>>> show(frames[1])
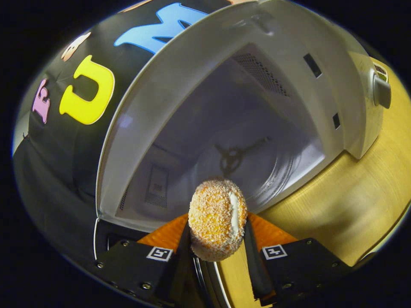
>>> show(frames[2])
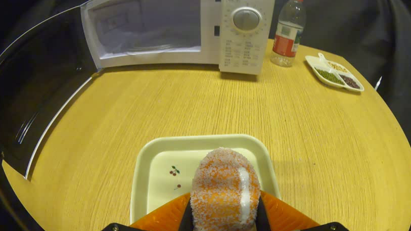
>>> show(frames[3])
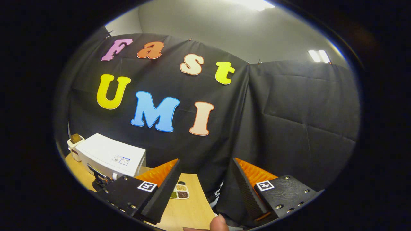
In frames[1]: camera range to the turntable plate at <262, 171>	20.1 cm
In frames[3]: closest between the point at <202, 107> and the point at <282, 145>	the point at <282, 145>
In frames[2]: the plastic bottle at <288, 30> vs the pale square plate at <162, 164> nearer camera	the pale square plate
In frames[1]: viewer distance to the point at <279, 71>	6.9 cm
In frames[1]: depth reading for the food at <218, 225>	9.6 cm
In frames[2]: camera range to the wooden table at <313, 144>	18.7 cm
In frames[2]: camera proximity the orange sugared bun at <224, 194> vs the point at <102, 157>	the orange sugared bun at <224, 194>
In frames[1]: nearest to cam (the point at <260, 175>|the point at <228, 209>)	the point at <228, 209>
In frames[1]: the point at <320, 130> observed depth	9.9 cm
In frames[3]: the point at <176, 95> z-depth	73.2 cm
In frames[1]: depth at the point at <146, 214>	19.1 cm
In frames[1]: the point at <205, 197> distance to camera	11.1 cm
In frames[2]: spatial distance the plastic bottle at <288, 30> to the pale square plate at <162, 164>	37.2 cm
